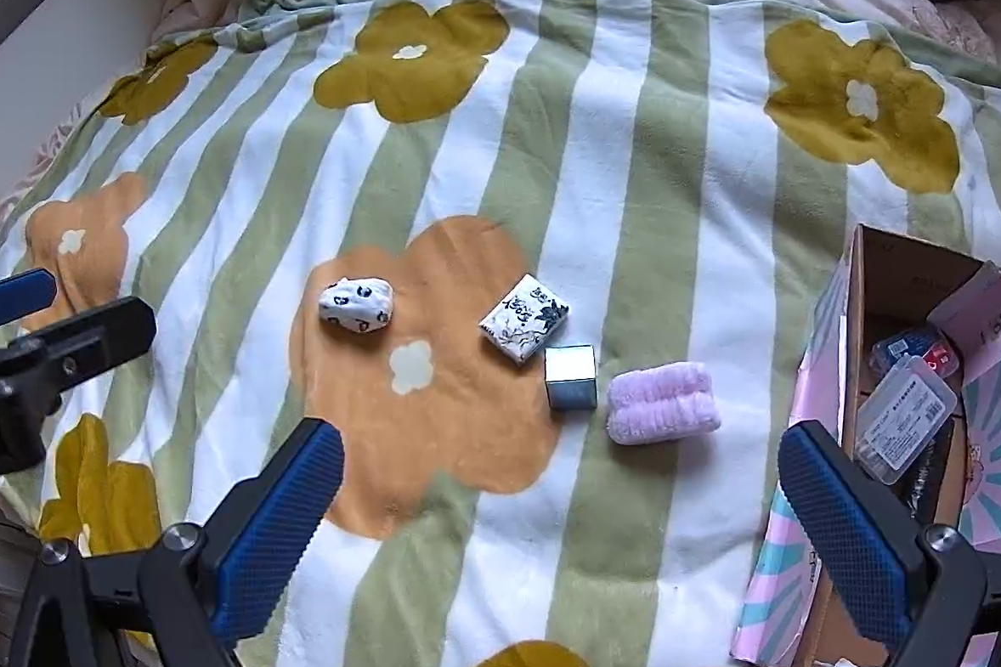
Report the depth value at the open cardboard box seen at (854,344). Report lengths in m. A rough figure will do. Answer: That's 0.29 m.
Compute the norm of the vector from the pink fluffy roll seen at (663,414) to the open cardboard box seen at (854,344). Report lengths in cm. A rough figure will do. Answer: Roughly 14 cm.
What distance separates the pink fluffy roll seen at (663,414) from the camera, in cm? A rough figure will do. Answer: It's roughly 35 cm from the lens.
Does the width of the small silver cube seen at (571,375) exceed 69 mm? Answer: No.
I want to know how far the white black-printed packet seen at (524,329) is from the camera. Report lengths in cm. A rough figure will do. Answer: Roughly 42 cm from the viewpoint.
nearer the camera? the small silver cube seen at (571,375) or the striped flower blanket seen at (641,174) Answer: It looks like the small silver cube is nearer.
